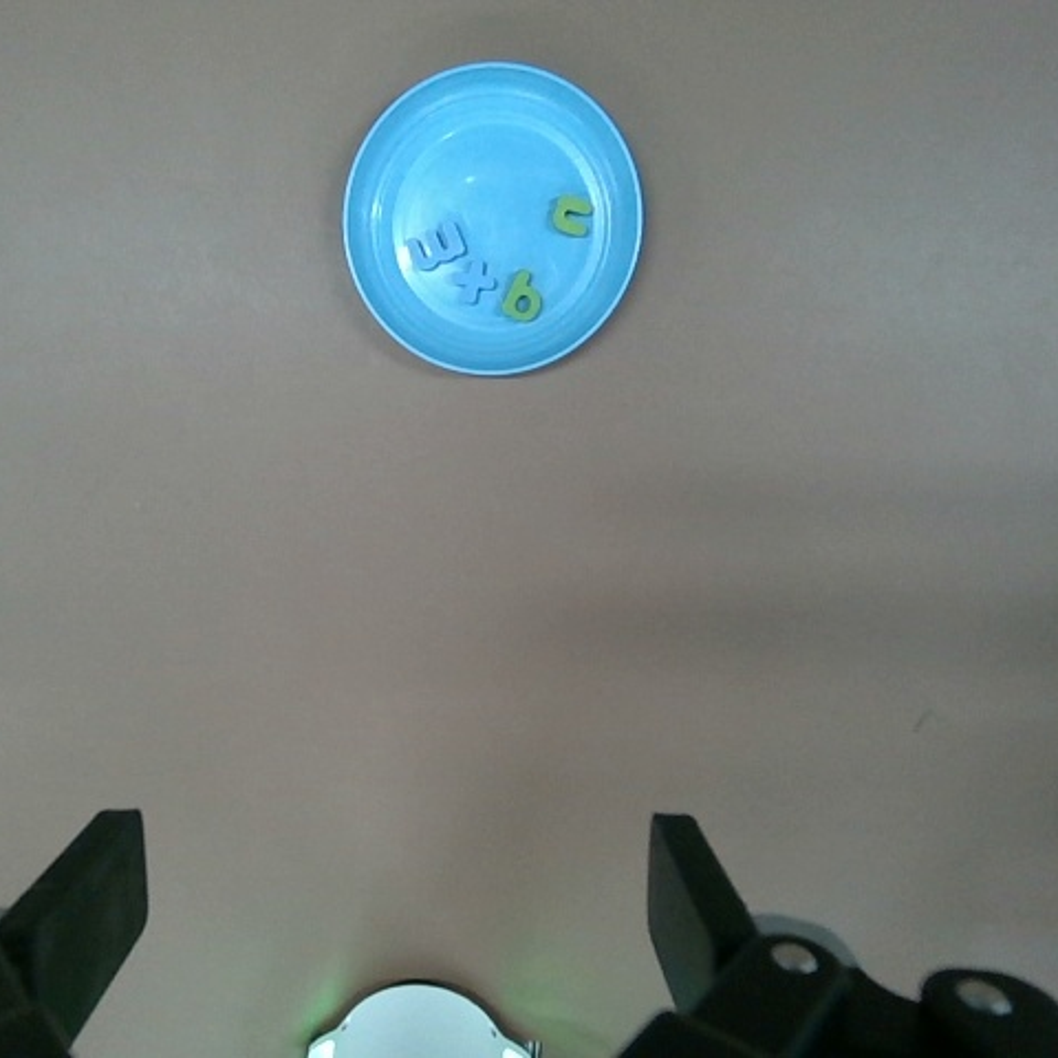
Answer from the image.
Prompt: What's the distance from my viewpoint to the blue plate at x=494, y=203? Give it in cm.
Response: 58.4 cm

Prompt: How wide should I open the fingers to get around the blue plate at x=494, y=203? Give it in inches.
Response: 7.8 in

